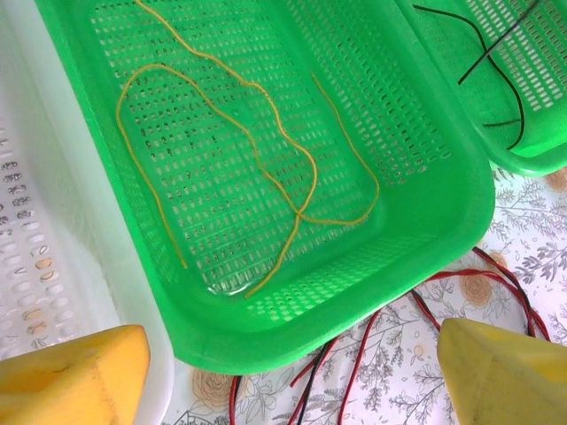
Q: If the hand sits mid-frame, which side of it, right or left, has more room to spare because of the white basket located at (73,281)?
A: right
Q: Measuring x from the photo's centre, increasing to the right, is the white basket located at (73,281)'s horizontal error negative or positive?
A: negative
